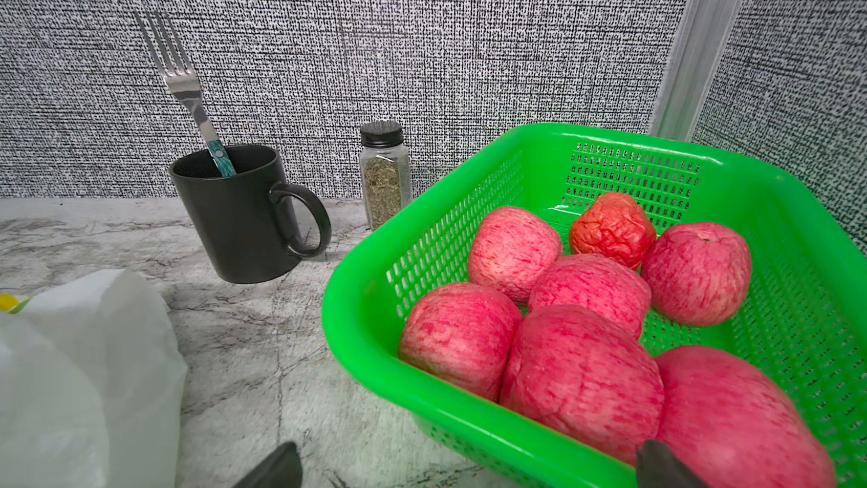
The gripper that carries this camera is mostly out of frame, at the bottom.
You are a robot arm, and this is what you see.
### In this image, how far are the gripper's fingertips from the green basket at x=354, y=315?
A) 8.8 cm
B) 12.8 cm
A) 8.8 cm

